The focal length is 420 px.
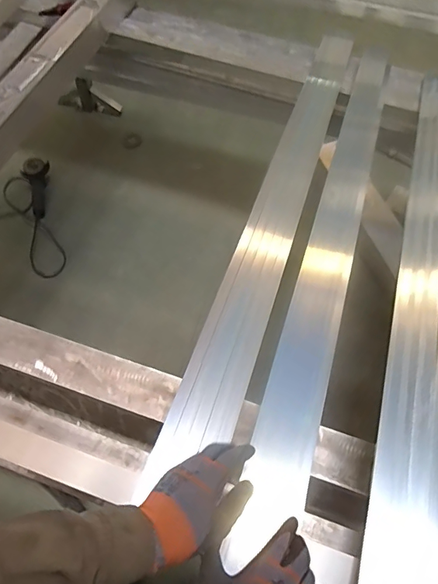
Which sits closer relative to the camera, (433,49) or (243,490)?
(243,490)

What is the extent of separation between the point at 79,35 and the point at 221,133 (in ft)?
2.67

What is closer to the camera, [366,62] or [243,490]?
[243,490]

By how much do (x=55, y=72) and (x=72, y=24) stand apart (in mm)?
165

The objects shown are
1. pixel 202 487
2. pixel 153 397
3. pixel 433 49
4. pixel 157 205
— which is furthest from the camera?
pixel 433 49

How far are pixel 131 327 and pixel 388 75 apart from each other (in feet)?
4.20

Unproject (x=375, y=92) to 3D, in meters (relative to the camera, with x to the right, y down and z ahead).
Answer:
(0.460, -0.585, 1.238)

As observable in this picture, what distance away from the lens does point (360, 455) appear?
84.6 cm

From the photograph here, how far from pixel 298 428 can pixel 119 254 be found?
131.9 cm

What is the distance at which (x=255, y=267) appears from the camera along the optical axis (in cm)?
79.7

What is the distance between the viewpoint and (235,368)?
2.207 ft

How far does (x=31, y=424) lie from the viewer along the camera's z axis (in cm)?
73.3

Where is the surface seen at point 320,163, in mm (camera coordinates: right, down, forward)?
(241, -305, 1004)

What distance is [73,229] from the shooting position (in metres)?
1.81

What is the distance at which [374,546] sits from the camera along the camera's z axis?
594 mm

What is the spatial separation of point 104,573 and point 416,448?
0.49 metres

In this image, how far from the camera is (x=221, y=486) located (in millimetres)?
495

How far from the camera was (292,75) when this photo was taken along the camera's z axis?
1.45m

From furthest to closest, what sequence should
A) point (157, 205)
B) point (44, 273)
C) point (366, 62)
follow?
1. point (157, 205)
2. point (44, 273)
3. point (366, 62)

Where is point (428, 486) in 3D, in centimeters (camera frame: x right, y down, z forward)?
(31.6, 29.2, 63.5)

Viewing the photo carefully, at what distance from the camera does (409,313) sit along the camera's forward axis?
814 millimetres

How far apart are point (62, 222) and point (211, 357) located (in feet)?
4.50

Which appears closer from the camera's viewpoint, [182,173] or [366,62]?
[366,62]
